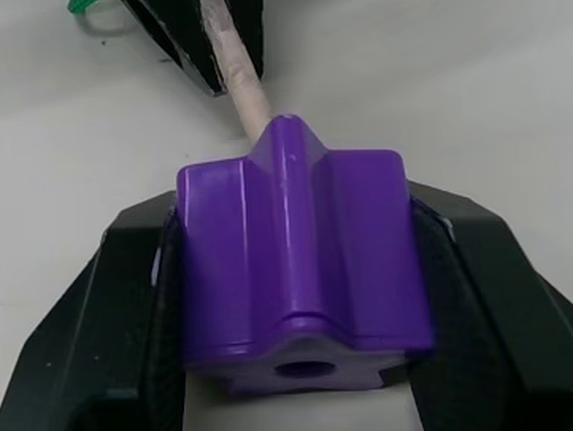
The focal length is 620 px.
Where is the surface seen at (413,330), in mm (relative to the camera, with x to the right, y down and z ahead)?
(15, 13, 77)

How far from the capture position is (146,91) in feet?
0.395

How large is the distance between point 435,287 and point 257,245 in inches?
0.86

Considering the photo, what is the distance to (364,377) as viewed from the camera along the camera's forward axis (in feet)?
0.283

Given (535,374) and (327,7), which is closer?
(535,374)

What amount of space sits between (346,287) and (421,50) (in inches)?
2.49

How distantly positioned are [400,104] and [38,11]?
83mm

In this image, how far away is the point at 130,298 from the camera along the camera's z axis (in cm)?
6.7

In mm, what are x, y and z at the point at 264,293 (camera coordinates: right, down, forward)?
(-3, 9, 74)

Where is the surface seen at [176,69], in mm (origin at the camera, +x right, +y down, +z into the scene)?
(-22, -30, 123)

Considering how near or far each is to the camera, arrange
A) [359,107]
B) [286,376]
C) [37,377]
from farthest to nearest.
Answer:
1. [359,107]
2. [286,376]
3. [37,377]

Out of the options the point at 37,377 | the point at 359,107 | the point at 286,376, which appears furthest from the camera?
the point at 359,107

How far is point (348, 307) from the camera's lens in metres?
0.076

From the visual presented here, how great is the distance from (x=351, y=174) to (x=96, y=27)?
7.5 centimetres

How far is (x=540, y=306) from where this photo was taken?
68 mm

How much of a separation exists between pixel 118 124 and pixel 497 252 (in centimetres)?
7.4

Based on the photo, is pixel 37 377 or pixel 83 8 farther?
pixel 83 8

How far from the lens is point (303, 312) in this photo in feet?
0.225

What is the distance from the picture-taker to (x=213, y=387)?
93 millimetres

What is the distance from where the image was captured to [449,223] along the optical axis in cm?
7.6

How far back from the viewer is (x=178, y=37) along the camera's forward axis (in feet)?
0.316

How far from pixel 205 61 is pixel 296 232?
1.55 inches
